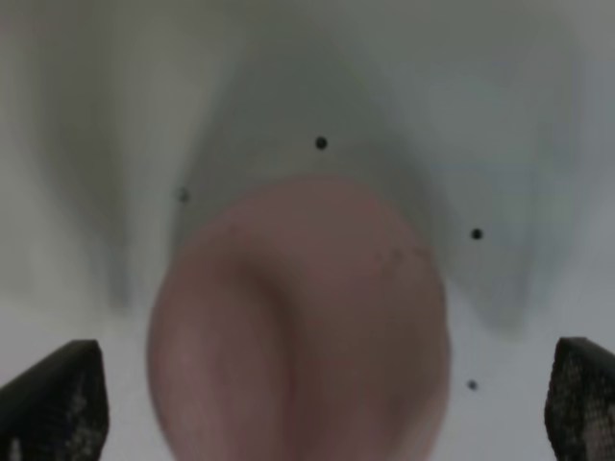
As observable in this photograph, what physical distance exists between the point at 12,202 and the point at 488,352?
0.12m

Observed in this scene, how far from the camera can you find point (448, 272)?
5.41 inches

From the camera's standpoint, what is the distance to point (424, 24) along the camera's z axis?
0.402 ft

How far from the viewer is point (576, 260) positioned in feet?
0.45

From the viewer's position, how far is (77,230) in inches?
5.21

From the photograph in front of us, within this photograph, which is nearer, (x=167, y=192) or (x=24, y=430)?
(x=24, y=430)

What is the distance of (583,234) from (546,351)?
1.53 inches

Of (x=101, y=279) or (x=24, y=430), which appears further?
(x=101, y=279)

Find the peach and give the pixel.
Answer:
(299, 327)

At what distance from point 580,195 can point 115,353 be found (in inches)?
4.11

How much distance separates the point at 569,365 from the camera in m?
0.10

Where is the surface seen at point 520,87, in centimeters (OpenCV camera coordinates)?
(4.5, -3.1, 12.7)

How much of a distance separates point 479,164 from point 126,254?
82mm

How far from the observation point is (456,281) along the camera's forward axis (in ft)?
0.45

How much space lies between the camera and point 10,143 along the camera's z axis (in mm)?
127

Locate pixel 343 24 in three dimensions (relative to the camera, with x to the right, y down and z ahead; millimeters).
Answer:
(7, -43, 122)

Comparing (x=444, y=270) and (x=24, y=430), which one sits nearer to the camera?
(x=24, y=430)

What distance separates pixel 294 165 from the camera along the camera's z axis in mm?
130
